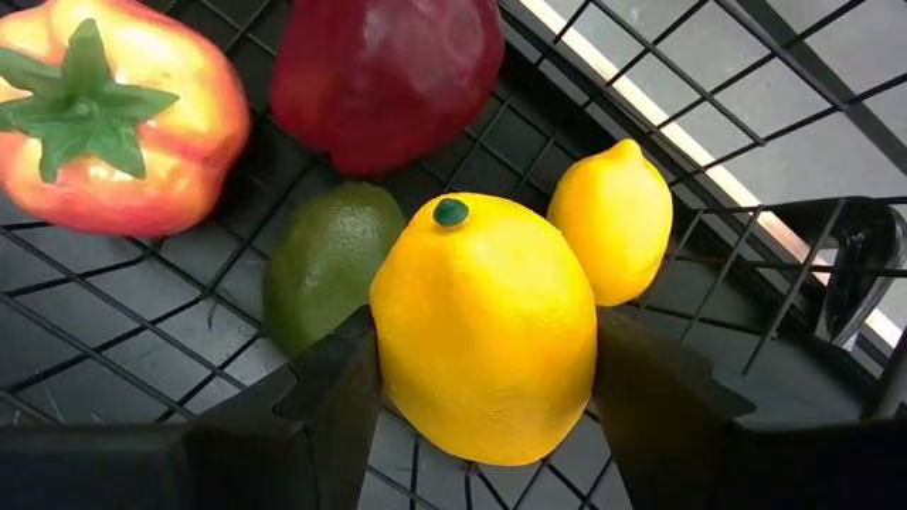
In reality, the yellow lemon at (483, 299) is four centimetres wide.
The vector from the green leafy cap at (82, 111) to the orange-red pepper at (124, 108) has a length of one centimetre.
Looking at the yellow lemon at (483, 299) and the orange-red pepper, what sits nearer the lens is the yellow lemon.
